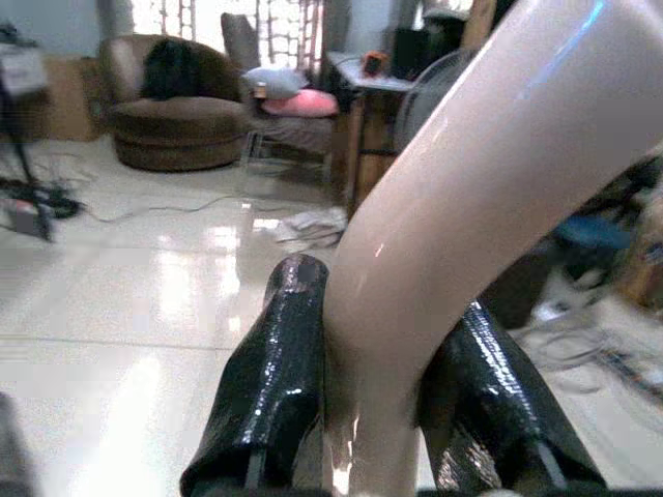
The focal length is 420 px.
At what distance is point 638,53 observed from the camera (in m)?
0.08

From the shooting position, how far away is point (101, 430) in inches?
34.34

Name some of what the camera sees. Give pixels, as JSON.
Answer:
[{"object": "curved beige dustpan handle", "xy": [455, 207]}]

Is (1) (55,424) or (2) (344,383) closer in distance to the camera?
(2) (344,383)

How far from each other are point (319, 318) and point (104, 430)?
100.0 centimetres

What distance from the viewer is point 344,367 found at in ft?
0.23

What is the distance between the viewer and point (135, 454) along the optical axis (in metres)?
0.84

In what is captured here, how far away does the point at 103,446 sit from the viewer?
84.6 cm

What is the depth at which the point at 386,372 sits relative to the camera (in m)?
0.07

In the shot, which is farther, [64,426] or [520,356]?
[64,426]

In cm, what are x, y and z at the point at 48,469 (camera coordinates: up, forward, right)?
(-43.3, 80.9, -54.2)

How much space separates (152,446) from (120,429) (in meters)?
0.09

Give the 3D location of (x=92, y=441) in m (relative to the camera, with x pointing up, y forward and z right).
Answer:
(-0.402, 0.854, -0.484)

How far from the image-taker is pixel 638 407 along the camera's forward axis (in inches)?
39.57

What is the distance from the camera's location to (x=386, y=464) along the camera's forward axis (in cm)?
8.0

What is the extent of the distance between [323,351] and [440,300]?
0.02m
